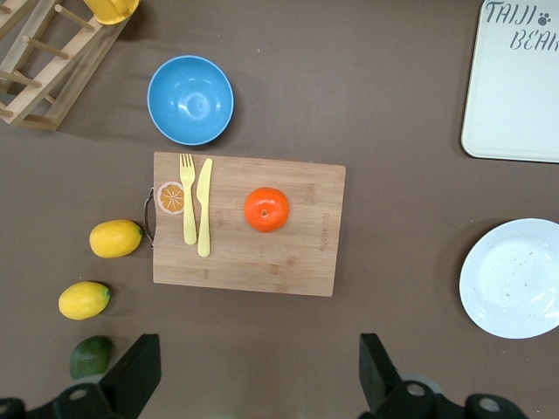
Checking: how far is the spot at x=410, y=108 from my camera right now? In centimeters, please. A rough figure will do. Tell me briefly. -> In this image, the depth of the spot at x=410, y=108 is roughly 57 centimeters.
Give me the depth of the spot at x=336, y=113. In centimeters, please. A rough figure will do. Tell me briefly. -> The estimated depth of the spot at x=336, y=113 from the camera is 58 centimeters.
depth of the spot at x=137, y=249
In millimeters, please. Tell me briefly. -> The distance between the lens and the spot at x=137, y=249 is 616 millimeters.
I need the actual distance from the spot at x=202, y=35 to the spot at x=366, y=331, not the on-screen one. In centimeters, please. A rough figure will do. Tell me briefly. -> From the spot at x=202, y=35 to the spot at x=366, y=331 it is 60 centimeters.
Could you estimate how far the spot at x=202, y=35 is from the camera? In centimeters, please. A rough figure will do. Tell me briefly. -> In camera coordinates, the spot at x=202, y=35 has a depth of 56 centimeters.
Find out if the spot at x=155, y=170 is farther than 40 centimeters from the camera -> Yes.
